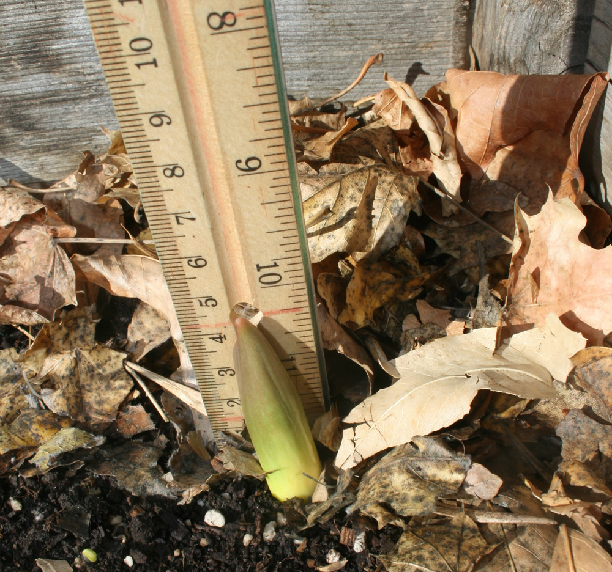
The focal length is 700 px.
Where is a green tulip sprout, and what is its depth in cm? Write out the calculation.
Position in the image: (274, 415)
Edges: (241, 318), (302, 497)
Span in the image = √((302 − 241)² + (497 − 318)²) = 189 px
Real span ≈ 4.3 cm
Depth = focal length × real span ÷ span in the image = 700 × 4.3 ÷ 189 = 15.9 cm
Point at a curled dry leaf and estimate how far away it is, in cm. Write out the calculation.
Position in the image: (455, 385)
Edges: (343, 435), (579, 336)
Span in the image = √((579 − 343)² + (435 − 336)²) = 256 px
Real span ≈ 6.0 cm
Depth = focal length × real span ÷ span in the image = 700 × 6.0 ÷ 256 = 16.4 cm
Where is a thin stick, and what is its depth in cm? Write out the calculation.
Position in the image: (496, 516)
Edges: (434, 510), (557, 522)
Span in the image = √((557 − 434)² + (522 − 510)²) = 124 px
Real span ≈ 2.6 cm
Depth = focal length × real span ÷ span in the image = 700 × 2.6 ÷ 124 = 14.7 cm
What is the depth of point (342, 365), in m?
0.192
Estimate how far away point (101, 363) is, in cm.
19.5
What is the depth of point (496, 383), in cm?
15.5
